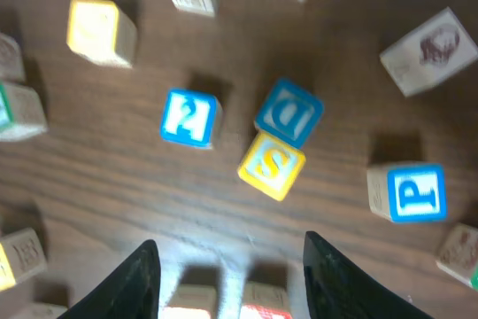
tool tip to the yellow cube seen at (273, 163)	82 mm
tool tip to the blue block seen at (416, 182)	126 mm
